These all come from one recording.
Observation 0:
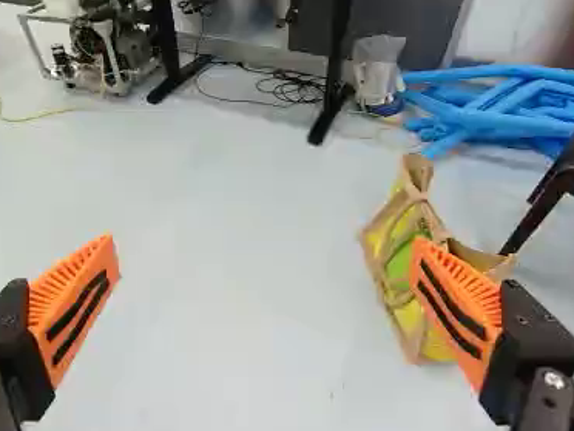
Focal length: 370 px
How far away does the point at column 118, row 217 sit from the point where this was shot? The picture puts the point at column 118, row 217 at a depth of 1.30 m.
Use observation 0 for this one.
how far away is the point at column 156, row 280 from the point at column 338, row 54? A straight line from the point at column 338, row 54 to the point at column 156, row 280 would be 1.08 m long.
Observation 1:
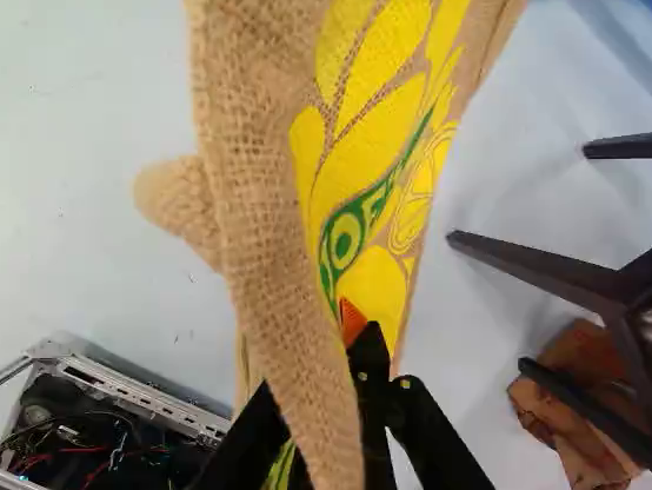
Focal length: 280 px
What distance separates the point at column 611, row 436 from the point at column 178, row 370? The straight-line distance between the point at column 611, row 436 and the point at column 178, row 370 is 0.92 m.
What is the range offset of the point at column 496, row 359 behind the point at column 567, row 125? The range offset of the point at column 496, row 359 beyond the point at column 567, row 125 is 0.10 m.
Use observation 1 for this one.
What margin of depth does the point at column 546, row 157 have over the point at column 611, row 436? Taking the point at column 611, row 436 as the reference, the point at column 546, row 157 is farther away by 0.17 m.
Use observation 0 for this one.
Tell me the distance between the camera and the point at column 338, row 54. Measured from the camera, the point at column 338, row 54 is 1.42 m away.
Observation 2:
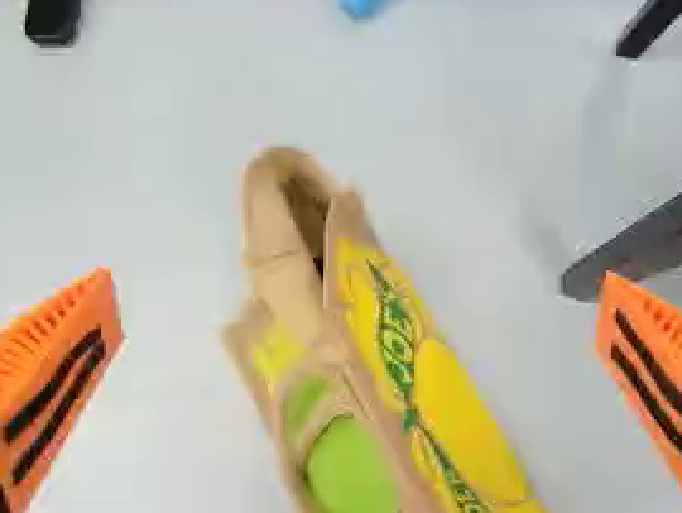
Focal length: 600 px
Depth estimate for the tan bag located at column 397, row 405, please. Seen from the camera, the tan bag located at column 397, row 405 lies at a depth of 0.50 m.
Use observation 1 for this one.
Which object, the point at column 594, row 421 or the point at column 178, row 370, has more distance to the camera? Checking the point at column 594, row 421 against the point at column 178, row 370, the farther from the camera turns out to be the point at column 178, row 370.
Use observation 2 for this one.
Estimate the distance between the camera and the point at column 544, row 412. The point at column 544, row 412 lies at roughly 0.74 m from the camera.
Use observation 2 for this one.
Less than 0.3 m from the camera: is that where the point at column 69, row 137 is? Nope
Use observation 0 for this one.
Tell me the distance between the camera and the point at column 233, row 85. The distance from the camera to the point at column 233, row 85 is 1.94 m.
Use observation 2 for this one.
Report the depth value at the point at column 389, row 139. The point at column 389, row 139 sits 0.82 m from the camera.
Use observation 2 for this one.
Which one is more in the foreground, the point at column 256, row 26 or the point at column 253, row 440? Comparing the point at column 256, row 26 with the point at column 253, row 440, the nearer to the camera is the point at column 253, row 440.
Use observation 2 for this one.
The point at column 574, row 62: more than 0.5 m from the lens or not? Yep
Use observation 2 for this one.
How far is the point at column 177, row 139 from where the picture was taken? The point at column 177, row 139 has a depth from the camera of 0.82 m.
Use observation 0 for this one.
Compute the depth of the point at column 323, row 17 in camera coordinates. Relative to the camera, the point at column 323, row 17 sits at a depth of 1.77 m.
